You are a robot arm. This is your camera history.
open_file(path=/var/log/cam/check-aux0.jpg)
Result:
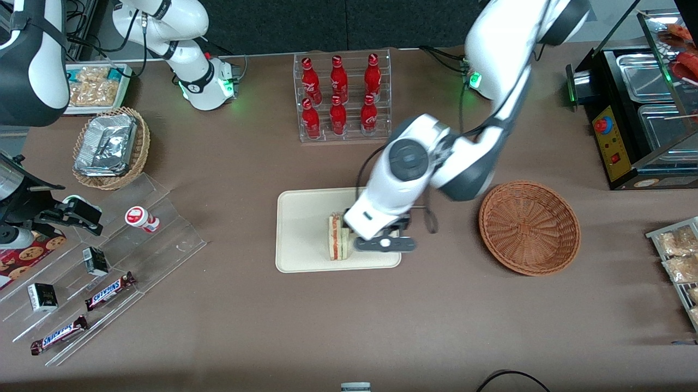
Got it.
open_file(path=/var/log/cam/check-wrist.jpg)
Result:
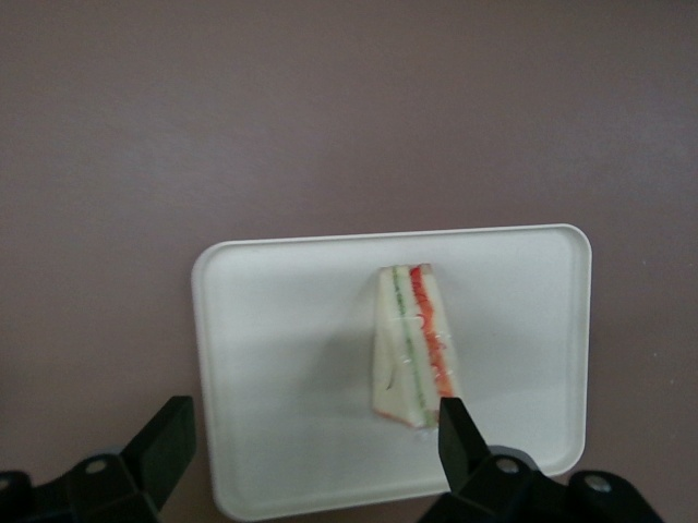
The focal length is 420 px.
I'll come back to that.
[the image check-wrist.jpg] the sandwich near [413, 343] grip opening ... 74 millimetres.
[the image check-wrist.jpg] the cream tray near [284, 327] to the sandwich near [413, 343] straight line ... 117 millimetres.
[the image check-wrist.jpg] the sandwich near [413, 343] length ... 137 millimetres.
